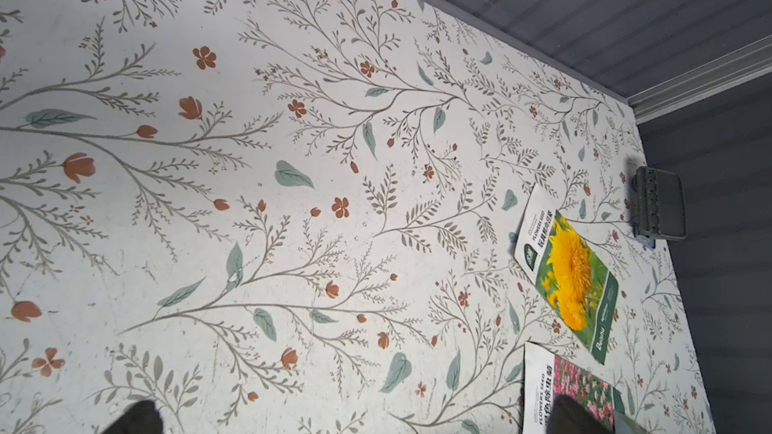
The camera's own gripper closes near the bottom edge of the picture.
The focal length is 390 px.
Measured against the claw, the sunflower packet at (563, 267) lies right.
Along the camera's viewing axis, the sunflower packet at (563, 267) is 442mm out.
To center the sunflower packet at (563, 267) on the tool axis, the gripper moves 248mm to the right and 177mm down.
